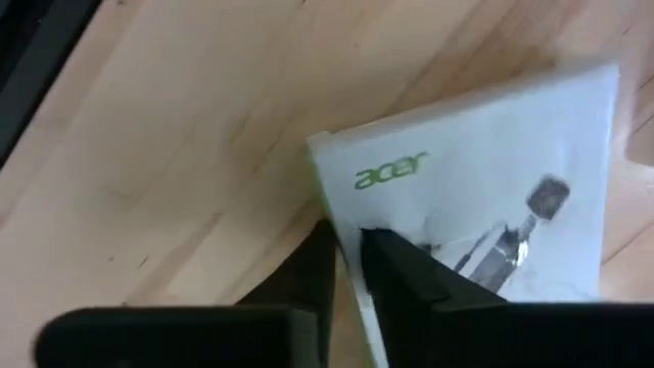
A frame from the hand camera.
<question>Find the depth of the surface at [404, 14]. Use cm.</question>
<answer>The surface at [404, 14] sits about 8.7cm away.</answer>
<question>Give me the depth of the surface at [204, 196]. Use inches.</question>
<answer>Its depth is about 3.7in.</answer>
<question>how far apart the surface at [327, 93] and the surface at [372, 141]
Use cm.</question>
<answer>~1.8cm</answer>
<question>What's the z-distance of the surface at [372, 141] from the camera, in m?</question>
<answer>0.095m from the camera.</answer>
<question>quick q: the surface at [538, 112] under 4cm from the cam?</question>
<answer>nope</answer>
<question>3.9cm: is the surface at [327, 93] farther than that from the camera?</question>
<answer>yep</answer>
